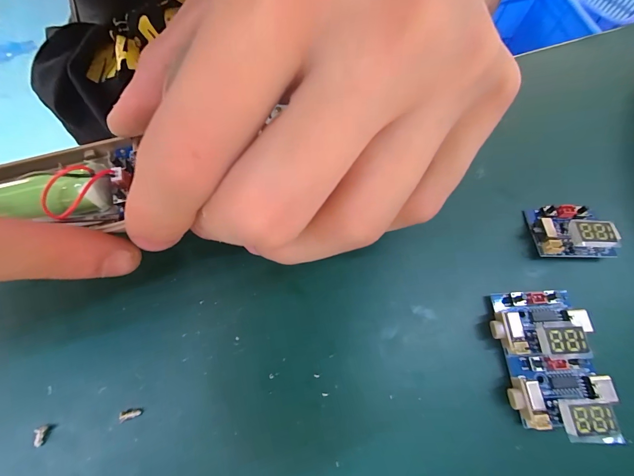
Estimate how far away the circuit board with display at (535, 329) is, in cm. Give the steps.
Edge pixels: (490, 327), (593, 328)
Physical size: about 3.6 cm
Apparent size = sqrt((593 - 490)^2 + (328 - 327)^2) = 103 px
Focal length: about 300 px
Depth = focal length * physical size / apparent size = 300 * 3.6 / 103 = 10.5 cm
